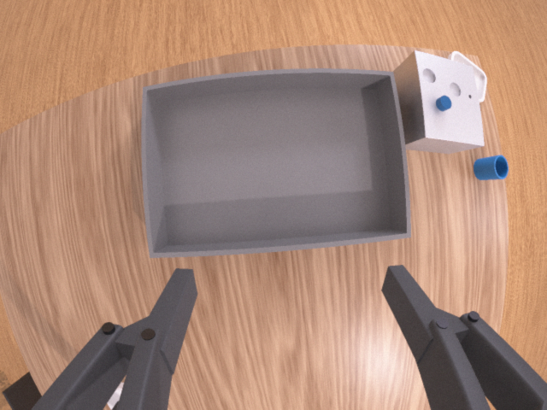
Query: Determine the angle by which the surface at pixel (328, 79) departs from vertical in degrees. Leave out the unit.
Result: 0
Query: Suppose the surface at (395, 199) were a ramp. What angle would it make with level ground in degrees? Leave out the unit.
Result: 90
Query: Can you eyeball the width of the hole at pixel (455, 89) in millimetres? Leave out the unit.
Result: 18
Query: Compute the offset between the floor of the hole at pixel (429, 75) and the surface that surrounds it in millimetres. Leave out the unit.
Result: 4
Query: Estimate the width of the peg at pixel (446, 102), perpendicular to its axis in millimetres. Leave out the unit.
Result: 16
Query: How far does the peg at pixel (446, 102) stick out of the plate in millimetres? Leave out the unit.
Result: 10
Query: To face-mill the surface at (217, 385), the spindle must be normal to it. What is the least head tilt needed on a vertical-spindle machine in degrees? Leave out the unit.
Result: 0
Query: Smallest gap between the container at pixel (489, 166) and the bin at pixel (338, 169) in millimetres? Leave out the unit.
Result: 154
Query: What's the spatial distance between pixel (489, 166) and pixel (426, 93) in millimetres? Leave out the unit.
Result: 160
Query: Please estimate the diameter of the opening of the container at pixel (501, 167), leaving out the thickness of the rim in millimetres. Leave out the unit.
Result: 30
